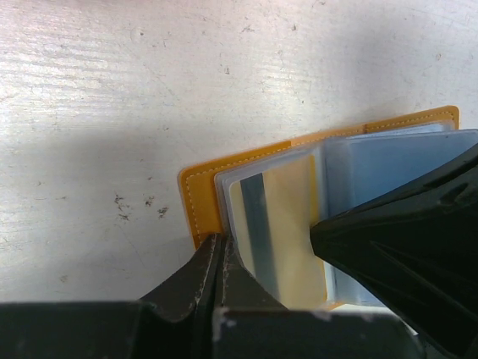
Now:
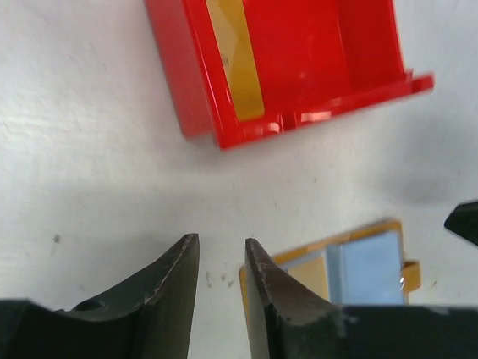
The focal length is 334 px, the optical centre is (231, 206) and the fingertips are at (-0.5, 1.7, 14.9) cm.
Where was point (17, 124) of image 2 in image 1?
out of view
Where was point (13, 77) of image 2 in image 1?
out of view
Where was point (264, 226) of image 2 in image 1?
[215, 107]
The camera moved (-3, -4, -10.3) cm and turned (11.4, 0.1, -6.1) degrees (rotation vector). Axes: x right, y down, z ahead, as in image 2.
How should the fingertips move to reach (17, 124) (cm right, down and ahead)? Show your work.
In image 1: out of view, so can't triangulate
Depth ≈ 17.3 cm
Right of the camera ≈ -11.3 cm
Down from the camera ≈ -4.4 cm
From the fingertips = (right, down, depth) − fingertips = (-11.3, -4.4, 17.3) − (-0.5, 1.7, 14.9) = (-10.8, -6.1, 2.4) cm
Between the fingers? no
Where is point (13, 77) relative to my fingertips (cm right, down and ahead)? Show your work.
In image 1: out of view, so can't triangulate
Depth ≈ 17.0 cm
Right of the camera ≈ -11.3 cm
Down from the camera ≈ -6.7 cm
From the fingertips = (right, down, depth) − fingertips = (-11.3, -6.7, 17.0) − (-0.5, 1.7, 14.9) = (-10.8, -8.4, 2.1) cm
Between the fingers? no
